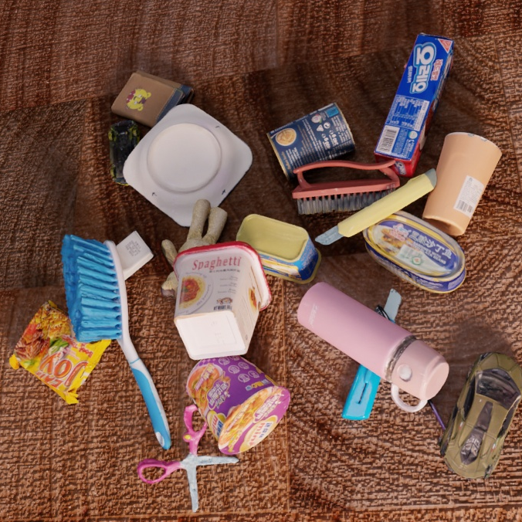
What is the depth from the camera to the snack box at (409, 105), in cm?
101.7
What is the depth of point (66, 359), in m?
0.985
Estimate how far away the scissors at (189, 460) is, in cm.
91.3
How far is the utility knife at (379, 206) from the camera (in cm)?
93.6
